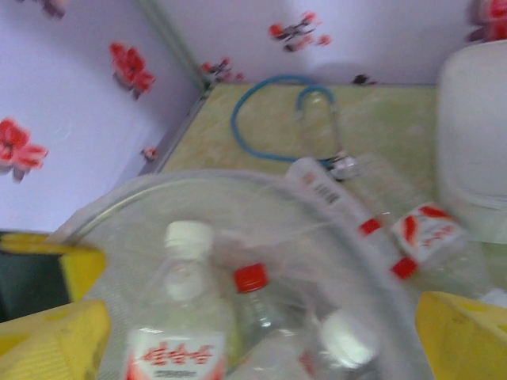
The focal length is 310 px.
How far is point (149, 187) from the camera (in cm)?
20.9
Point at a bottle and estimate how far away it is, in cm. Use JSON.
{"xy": [440, 253], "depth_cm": 32.2}
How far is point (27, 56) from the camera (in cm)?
50.3
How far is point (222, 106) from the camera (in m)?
0.690
